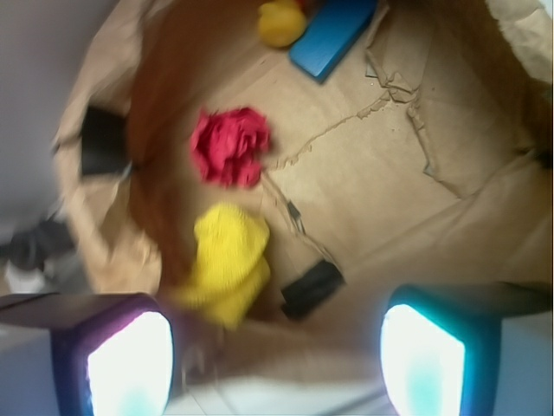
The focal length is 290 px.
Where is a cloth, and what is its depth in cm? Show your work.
Location: (228, 139)
Edge pixels: (230, 111), (230, 184)
Size in the image = 184 − 111 = 73 px
Actual size ≈ 5.0 cm
Distance from the camera = focal length × actual size ÷ size in the image = 290 × 5.0 ÷ 73 = 19.9 cm
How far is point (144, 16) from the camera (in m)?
0.138
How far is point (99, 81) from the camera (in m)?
0.137
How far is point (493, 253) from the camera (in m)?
0.186
